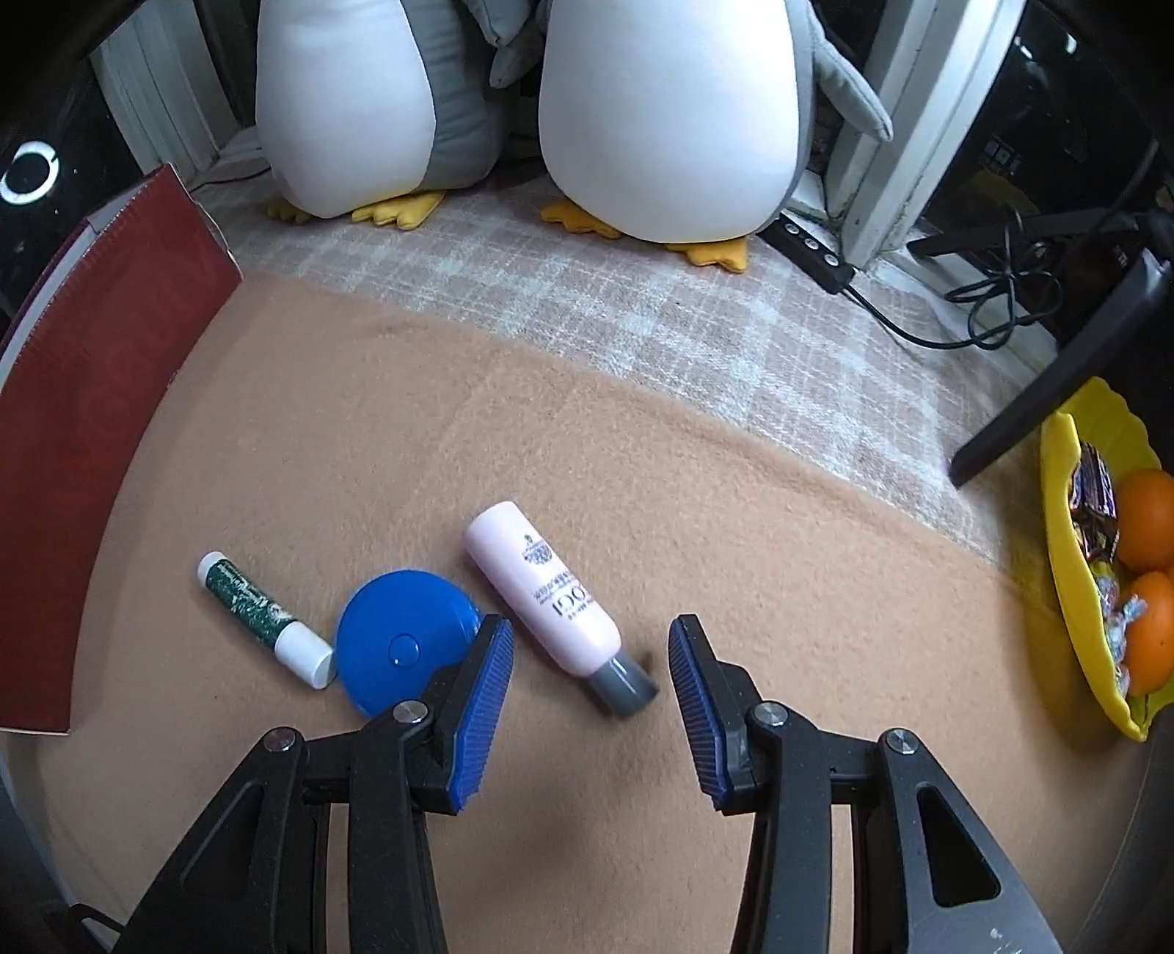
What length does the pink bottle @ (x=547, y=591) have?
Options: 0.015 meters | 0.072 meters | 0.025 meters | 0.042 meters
0.072 meters
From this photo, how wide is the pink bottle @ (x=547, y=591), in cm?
2.0 centimeters
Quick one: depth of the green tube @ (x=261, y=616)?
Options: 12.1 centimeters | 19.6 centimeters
12.1 centimeters
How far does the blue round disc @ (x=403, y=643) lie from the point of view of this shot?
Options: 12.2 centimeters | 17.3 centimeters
12.2 centimeters
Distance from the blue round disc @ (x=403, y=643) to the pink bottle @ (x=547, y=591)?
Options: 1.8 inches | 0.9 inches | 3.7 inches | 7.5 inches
1.8 inches
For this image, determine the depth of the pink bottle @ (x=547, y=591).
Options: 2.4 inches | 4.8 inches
4.8 inches
